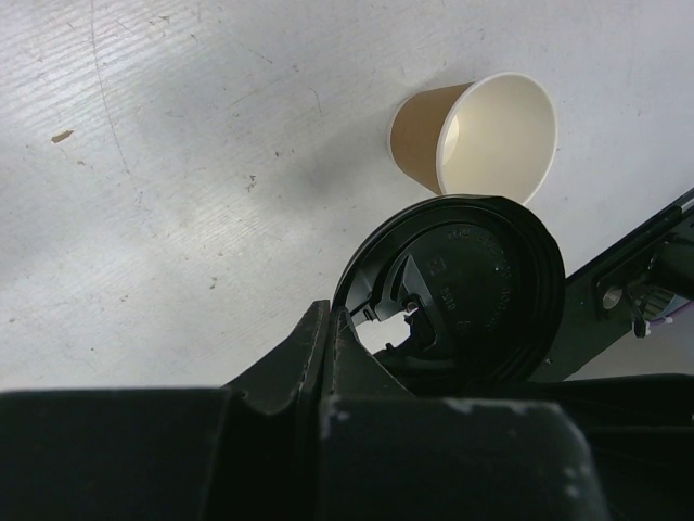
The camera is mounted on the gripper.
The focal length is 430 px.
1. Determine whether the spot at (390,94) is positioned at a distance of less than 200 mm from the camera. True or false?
False
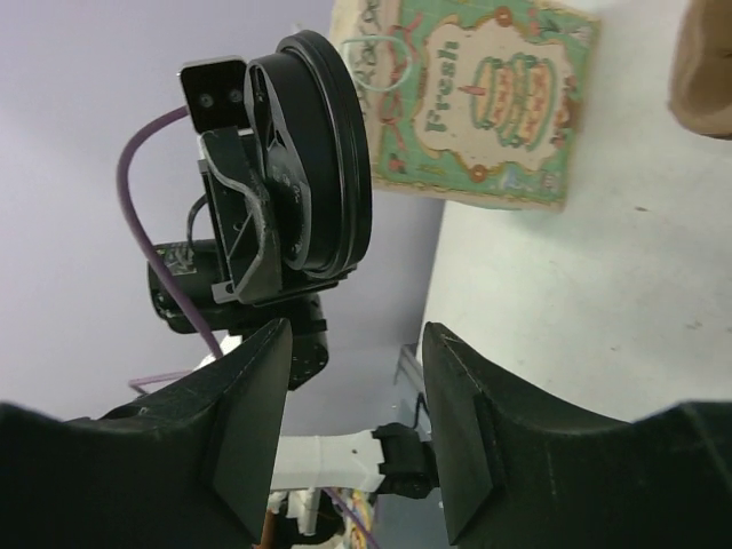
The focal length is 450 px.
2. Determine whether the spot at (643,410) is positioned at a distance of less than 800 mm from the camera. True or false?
True
